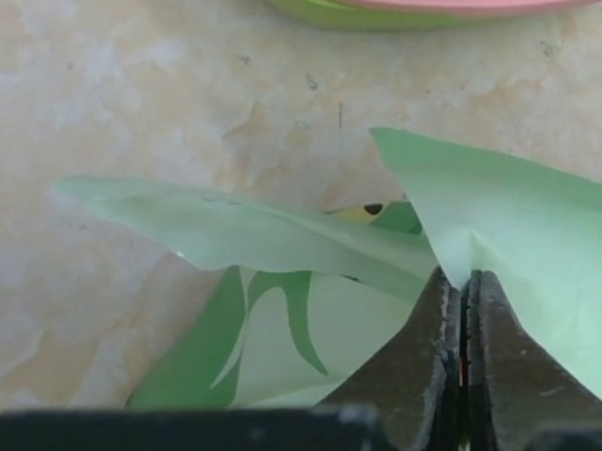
In this image, which is closer: point x=478, y=212 or point x=210, y=94? Reply in plain English.
Answer: Point x=478, y=212.
Tell me the distance from the viewpoint to point x=371, y=204. [m] Reply in plain English.
Answer: About 0.394 meters.
Does point x=205, y=17 fall at a range of less than 0.2 meters from the camera? Yes or no?
Answer: No
Find out if point x=601, y=366 is farther than 0.08 meters from the camera
Yes or no?
Answer: Yes
Find the depth of point x=510, y=400. [m] Reply in plain English.
Answer: Maybe 0.078 meters.
Range to point x=570, y=164? [m] Reply in plain English.
Answer: Close to 0.418 meters.
